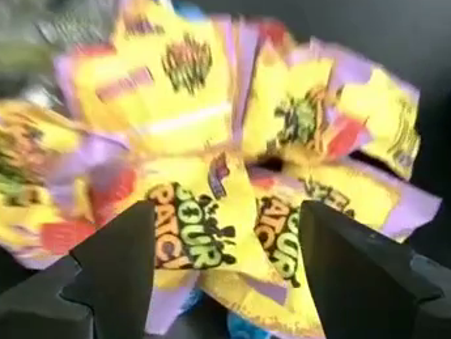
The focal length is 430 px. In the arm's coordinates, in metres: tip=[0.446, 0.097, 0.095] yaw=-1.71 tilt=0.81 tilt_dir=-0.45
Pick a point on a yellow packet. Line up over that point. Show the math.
Yellow packet: at (199, 224)
Going straight down, the gripper lands at: (181, 245)
Gap right in the image ≈ 0.006 m
Gap up in the image ≈ 0.007 m
Image right, in the arm's axes = (cos(yaw), sin(yaw)) = (cos(-1.71), sin(-1.71)) = (-0.139, -0.990)
Image up, in the arm's axes = (-sin(yaw), cos(yaw)) = (0.990, -0.139)
Move = gap right × image right + gap up × image up = 0.006 × (-0.139, -0.990) + 0.007 × (0.990, -0.139) = (0.006, -0.007) m
Goal = tip + move = (0.446, 0.097) + (0.006, -0.007) = (0.452, 0.090) m
Length of the move = √(0.006² + (-0.007)²) = 0.009 m
Lined up already (within 0.02 m)? 0.009 < 0.02, so yes
